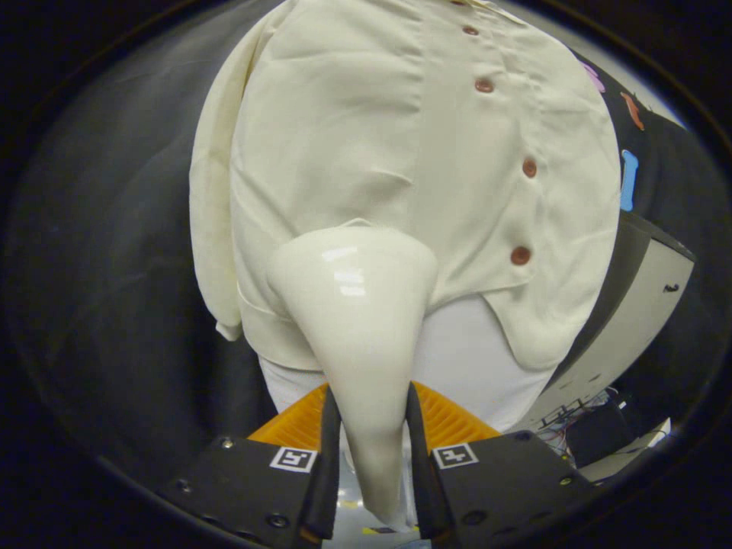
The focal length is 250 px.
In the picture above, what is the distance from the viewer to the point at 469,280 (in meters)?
0.18

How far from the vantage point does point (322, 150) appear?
0.15 metres

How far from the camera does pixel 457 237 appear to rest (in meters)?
0.17

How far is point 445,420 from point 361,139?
194 mm

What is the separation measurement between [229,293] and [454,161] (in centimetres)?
22.8

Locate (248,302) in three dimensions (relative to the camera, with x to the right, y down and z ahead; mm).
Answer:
(-102, 27, 198)

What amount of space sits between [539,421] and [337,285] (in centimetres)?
78.2

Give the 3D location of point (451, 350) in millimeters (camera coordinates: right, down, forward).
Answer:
(78, 79, 209)

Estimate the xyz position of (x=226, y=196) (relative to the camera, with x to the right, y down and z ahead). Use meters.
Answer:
(-0.116, -0.075, 0.174)

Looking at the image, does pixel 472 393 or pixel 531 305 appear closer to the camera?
pixel 531 305

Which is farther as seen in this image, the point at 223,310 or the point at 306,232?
the point at 223,310

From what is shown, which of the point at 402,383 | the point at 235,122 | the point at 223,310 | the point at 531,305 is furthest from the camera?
the point at 223,310

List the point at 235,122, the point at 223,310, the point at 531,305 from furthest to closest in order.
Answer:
the point at 223,310, the point at 531,305, the point at 235,122

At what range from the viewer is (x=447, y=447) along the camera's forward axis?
0.06 m

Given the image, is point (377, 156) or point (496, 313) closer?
point (377, 156)

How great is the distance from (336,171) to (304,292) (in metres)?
0.09

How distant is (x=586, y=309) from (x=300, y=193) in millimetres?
301

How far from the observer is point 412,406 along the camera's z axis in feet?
0.36

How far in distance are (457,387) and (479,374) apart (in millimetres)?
29

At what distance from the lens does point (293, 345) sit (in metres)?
0.20

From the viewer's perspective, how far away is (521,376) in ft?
0.74

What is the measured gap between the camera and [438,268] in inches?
6.86

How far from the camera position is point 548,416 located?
45.4 cm
